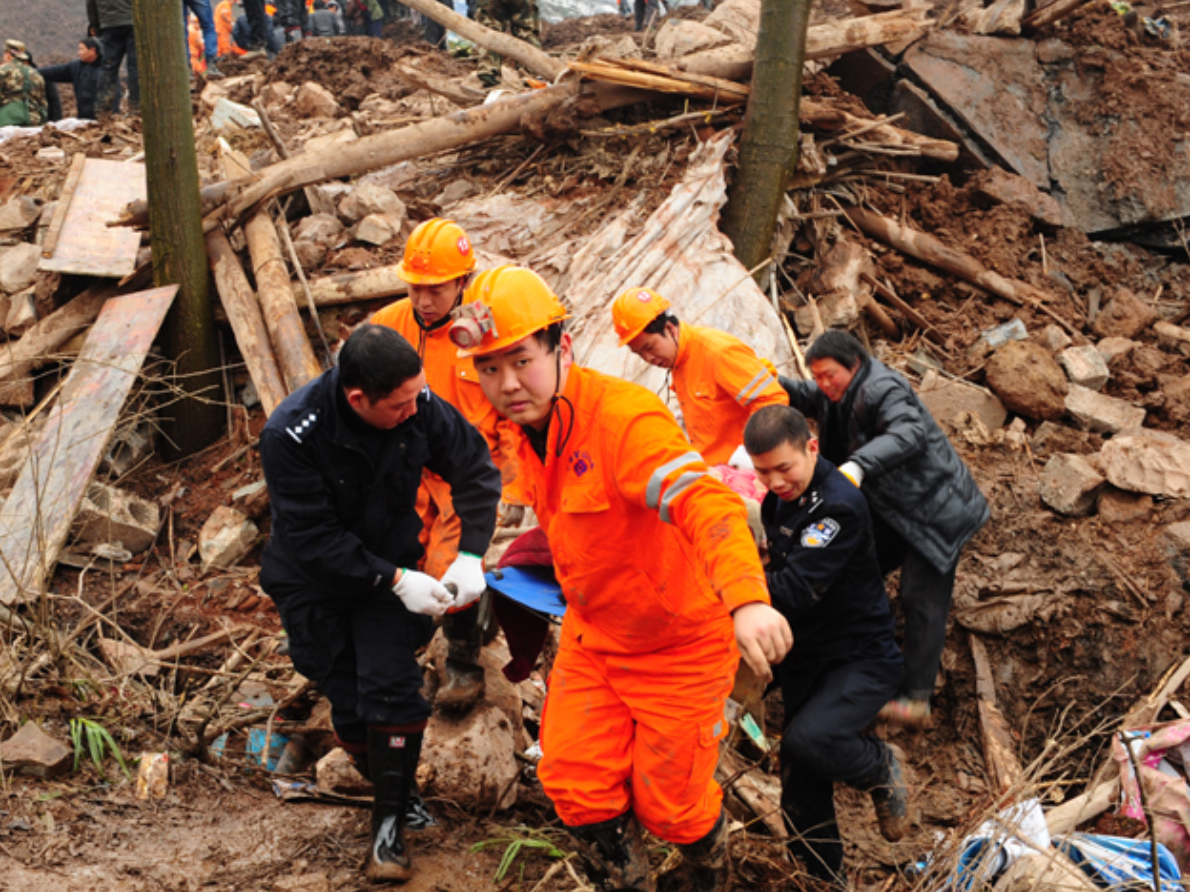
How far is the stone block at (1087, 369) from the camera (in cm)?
627.0
